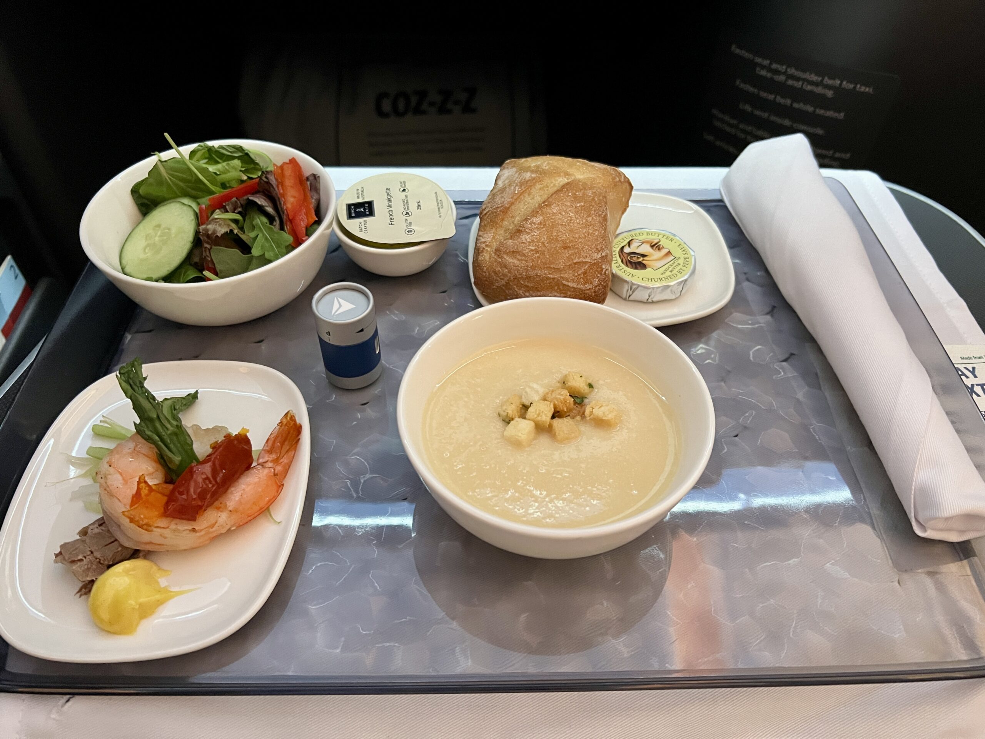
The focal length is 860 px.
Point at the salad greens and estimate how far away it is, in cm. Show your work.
Position in the image: (222, 214)
Opposite edges: (124, 241), (319, 188)
Apparent span = √((319 - 124)² + (241 - 188)²) = 202 px
Actual span ≈ 10.0 cm
Distance = focal length × actual span / apparent span = 860 × 10.0 / 202 = 42.6 cm
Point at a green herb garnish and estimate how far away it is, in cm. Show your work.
Position in the image: (160, 419)
Opposite edges: (126, 363), (187, 466)
Apparent span = √((187 - 126)² + (466 - 363)²) = 120 px
Actual span ≈ 4.7 cm
Distance = focal length × actual span / apparent span = 860 × 4.7 / 120 = 33.7 cm
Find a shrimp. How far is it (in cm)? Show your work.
Position in the image: (215, 515)
Opposite edges: (102, 509), (289, 468)
Apparent span = √((289 - 102)² + (509 - 468)²) = 191 px
Actual span ≈ 7.3 cm
Distance = focal length × actual span / apparent span = 860 × 7.3 / 191 = 32.9 cm
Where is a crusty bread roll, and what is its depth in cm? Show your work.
Position in the image: (549, 229)
Opposite edges: (480, 291), (616, 169)
Apparent span = √((616 - 480)² + (291 - 169)²) = 183 px
Actual span ≈ 9.0 cm
Distance = focal length × actual span / apparent span = 860 × 9.0 / 183 = 42.3 cm
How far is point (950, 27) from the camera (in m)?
0.496
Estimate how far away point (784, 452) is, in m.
0.386
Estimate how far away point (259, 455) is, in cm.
35.5
